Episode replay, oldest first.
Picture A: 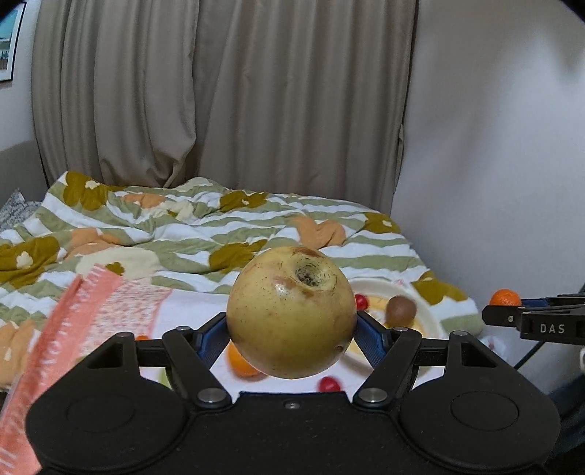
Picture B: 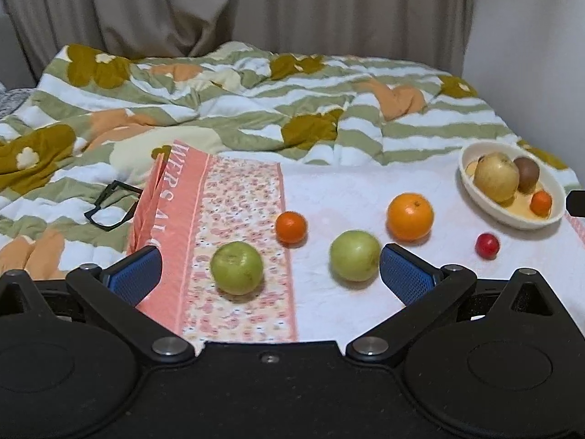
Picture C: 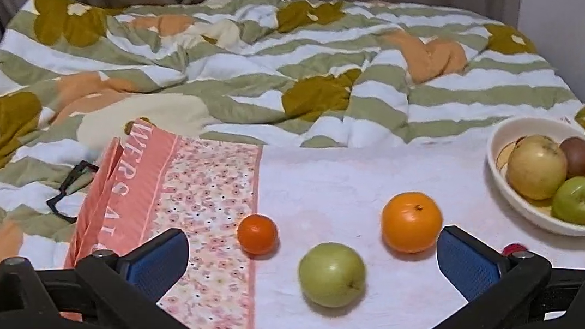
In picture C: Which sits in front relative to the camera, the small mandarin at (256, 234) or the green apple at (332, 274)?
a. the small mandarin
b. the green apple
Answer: b.
